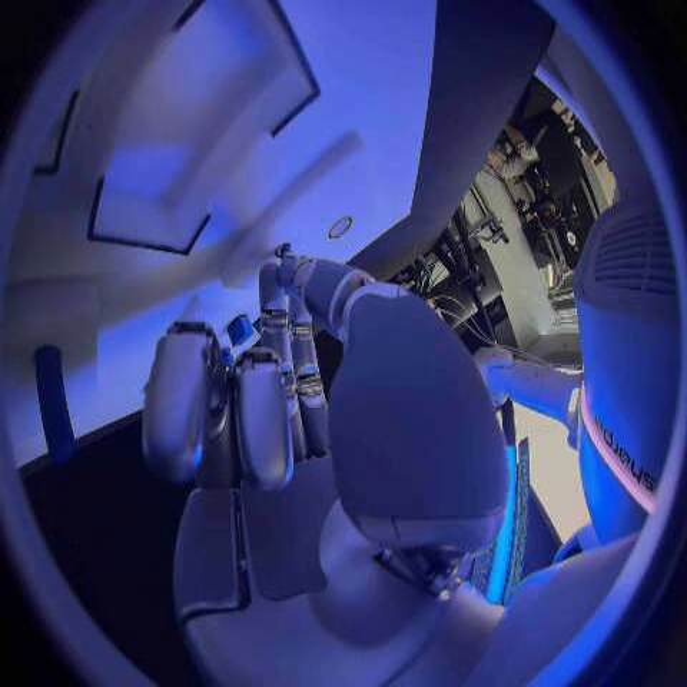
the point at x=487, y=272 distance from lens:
111 centimetres
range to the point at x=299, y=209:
10 centimetres
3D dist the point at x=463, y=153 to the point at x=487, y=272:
137 centimetres
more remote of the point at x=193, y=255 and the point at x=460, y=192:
the point at x=460, y=192
